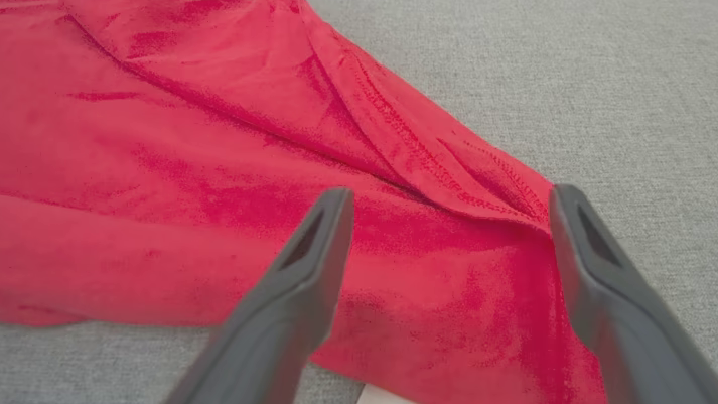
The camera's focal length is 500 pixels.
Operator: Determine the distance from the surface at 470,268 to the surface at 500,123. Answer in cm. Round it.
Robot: 8 centimetres
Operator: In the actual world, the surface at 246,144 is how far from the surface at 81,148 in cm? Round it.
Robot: 7 centimetres
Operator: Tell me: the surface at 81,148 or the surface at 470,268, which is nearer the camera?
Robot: The surface at 470,268
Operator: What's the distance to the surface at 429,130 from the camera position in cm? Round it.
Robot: 23 centimetres
